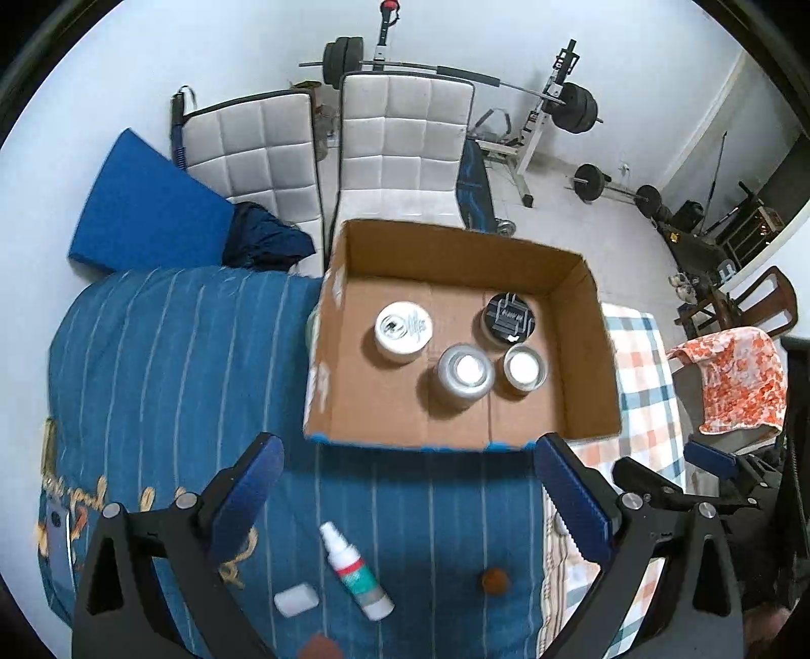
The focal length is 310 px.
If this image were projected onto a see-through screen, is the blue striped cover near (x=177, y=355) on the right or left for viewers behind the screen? right
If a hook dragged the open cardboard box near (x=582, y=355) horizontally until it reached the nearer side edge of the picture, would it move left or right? right
